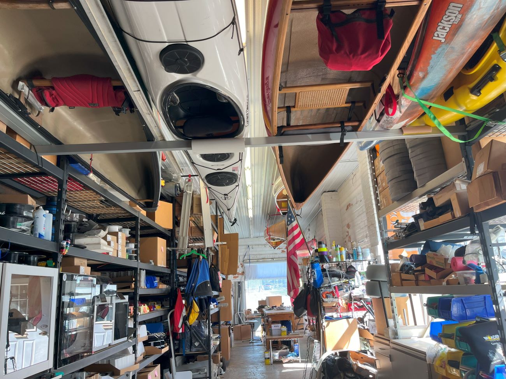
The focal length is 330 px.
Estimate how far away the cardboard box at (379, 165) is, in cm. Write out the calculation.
Endpoints: (378, 156), (380, 174)
Real span ≈ 20.9 cm
Apparent span = √((380 - 378)² + (174 - 156)²) = 18 px
Depth = focal length · real span / apparent span = 330 · 20.9 / 18 = 383.2 cm
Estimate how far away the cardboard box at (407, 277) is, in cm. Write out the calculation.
Endpoints: (401, 276), (415, 277)
Real span ≈ 13.7 cm
Apparent span = √((415 - 401)² + (277 - 276)²) = 14 px
Depth = focal length · real span / apparent span = 330 · 13.7 / 14 = 322.9 cm
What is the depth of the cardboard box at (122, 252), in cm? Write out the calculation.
Endpoints: (121, 244), (122, 258)
Real span ≈ 13.0 cm
Apparent span = √((122 - 121)² + (258 - 244)²) = 14 px
Depth = focal length · real span / apparent span = 330 · 13.0 / 14 = 306.4 cm
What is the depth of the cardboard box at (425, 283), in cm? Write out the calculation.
Endpoints: (417, 283), (431, 283)
Real span ≈ 11.8 cm
Apparent span = 431 - 417 = 14 px
Depth = focal length · real span / apparent span = 330 · 11.8 / 14 = 278.1 cm
